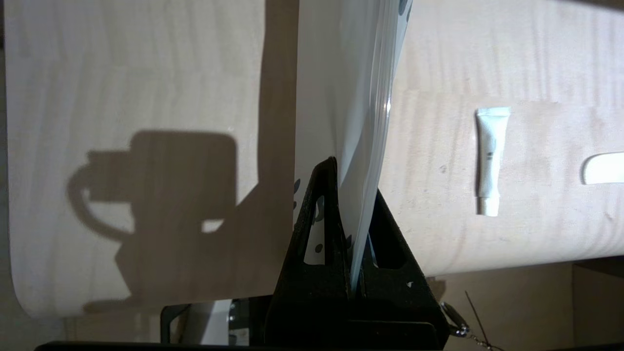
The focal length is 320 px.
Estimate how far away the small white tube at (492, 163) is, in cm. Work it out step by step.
Physical size ~ 7.5 cm
Opposite edges: (492, 107), (492, 216)
Size in the image = 216 - 107 = 109 px
Distance from the camera = focal length * physical size / size in the image = 320 * 7.5 / 109 = 22.0 cm
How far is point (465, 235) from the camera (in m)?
0.217
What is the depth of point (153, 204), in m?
0.158
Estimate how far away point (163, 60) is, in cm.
15.6
